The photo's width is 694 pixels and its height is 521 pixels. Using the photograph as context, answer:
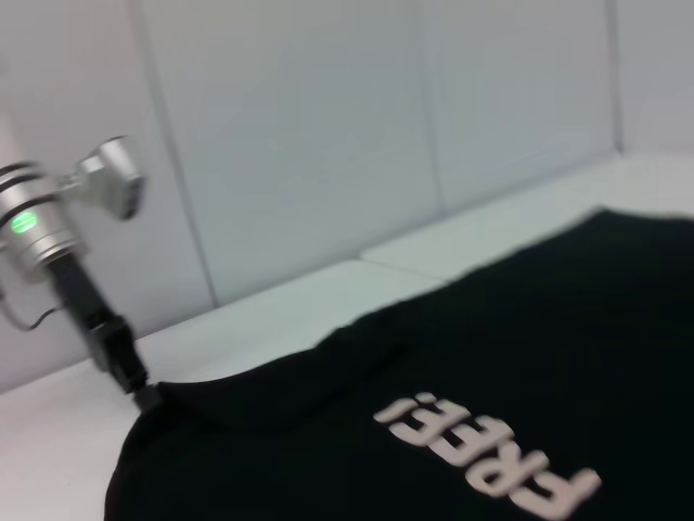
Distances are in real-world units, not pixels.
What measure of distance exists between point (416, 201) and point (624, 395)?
0.591 metres

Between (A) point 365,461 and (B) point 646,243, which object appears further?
(B) point 646,243

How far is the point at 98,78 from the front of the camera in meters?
0.757

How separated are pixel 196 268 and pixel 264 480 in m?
0.444

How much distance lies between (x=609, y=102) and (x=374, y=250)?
53.1 cm

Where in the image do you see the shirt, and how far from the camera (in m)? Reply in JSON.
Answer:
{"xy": [488, 359], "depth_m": 0.549}

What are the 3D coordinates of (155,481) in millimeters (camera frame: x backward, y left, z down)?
(-474, 142, 157)

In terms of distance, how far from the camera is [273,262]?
90.3cm

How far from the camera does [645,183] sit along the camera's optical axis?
3.202ft

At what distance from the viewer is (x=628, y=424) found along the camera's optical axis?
423 mm

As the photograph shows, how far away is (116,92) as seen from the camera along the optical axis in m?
0.770

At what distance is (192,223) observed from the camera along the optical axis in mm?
838

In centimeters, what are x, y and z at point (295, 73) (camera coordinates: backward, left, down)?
(-87.0, 7.7, -25.0)

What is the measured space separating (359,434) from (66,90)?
0.527 metres

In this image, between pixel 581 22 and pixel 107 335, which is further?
pixel 581 22

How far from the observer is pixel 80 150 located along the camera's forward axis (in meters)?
0.762

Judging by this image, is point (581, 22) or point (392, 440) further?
point (581, 22)

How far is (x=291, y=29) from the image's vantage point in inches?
33.68
